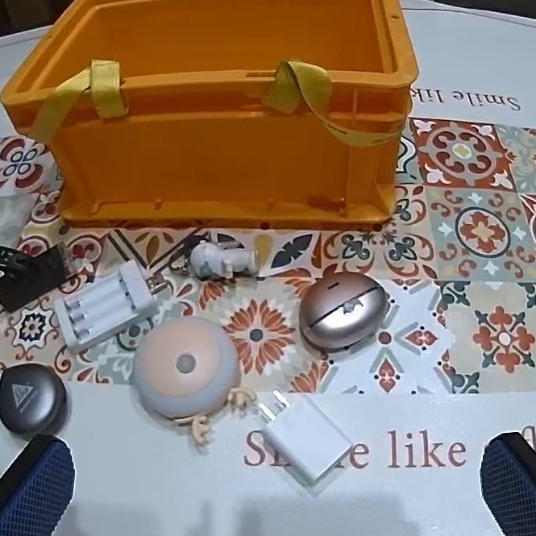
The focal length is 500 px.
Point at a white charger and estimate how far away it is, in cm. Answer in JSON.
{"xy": [302, 432], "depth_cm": 29.3}
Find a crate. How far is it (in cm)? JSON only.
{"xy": [195, 144], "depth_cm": 34.0}
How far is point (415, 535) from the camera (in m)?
0.276
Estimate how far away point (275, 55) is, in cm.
44.1
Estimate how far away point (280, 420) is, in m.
0.298
